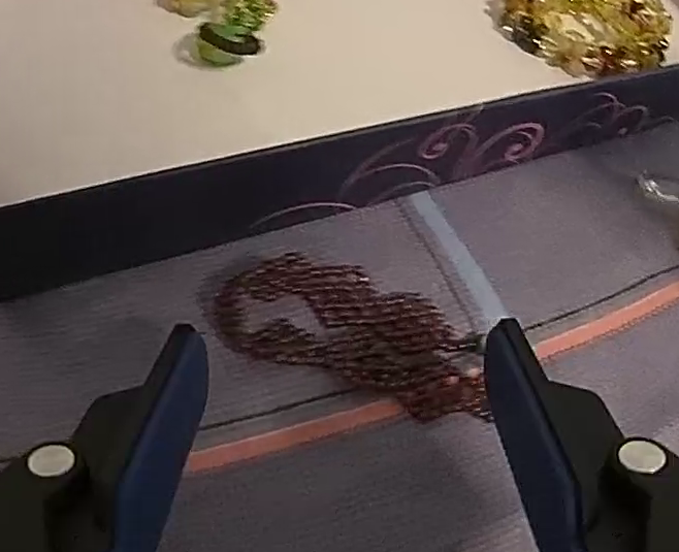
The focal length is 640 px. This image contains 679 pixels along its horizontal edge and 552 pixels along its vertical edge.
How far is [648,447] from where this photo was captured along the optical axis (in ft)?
0.26

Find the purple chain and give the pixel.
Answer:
(341, 335)

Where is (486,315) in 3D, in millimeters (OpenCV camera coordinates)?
(35, 10, 151)

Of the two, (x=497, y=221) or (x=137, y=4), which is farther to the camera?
(x=137, y=4)

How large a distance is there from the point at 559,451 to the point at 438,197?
98mm

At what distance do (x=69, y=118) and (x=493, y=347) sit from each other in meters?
0.13

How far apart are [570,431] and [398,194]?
0.298 feet

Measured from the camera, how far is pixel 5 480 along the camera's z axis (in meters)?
0.07

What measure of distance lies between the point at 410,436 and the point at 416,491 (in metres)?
0.01

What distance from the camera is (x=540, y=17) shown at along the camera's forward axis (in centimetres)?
20.6

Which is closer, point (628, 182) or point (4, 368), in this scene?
point (4, 368)

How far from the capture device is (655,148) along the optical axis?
191 mm

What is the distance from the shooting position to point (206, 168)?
0.13 meters

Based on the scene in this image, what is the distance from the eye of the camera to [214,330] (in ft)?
0.46

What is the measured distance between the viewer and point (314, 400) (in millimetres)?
135

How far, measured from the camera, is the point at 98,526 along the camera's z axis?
0.240 ft

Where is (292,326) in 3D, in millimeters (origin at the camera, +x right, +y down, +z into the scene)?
(-11, 12, 144)
